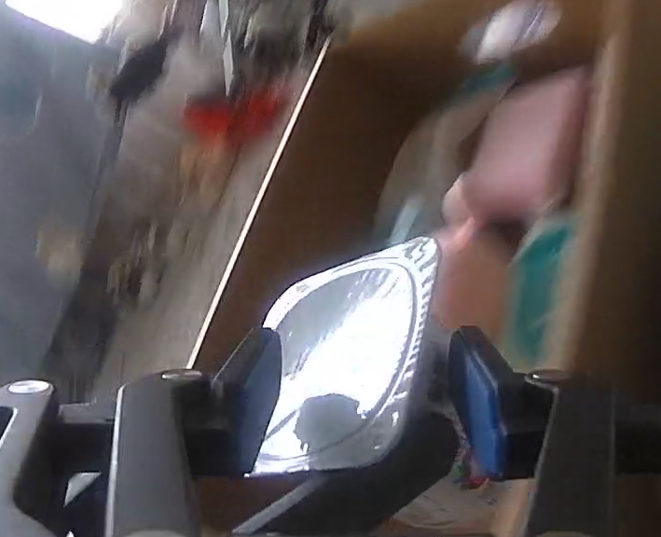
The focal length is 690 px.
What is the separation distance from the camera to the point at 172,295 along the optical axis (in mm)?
2256

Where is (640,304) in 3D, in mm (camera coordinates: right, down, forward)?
(122, 16, 256)

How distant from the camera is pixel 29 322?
245.7cm

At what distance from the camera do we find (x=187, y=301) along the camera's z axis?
2.136 m

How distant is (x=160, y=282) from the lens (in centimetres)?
241.6

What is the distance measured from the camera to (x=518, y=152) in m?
0.423

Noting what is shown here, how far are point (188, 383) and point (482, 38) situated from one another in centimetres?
45.6

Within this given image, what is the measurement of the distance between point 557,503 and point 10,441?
0.209ft

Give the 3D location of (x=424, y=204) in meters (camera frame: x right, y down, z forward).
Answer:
(0.068, -0.046, 0.495)

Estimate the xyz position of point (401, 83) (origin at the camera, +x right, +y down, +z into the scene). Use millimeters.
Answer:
(61, -159, 581)

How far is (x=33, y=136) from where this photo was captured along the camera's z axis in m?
2.431

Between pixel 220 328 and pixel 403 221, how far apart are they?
0.153 meters

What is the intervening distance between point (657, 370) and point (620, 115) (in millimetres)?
105

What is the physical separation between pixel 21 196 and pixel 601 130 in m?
2.512

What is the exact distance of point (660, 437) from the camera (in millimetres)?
83

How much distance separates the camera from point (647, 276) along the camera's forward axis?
260mm

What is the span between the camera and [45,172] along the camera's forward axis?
8.068 ft
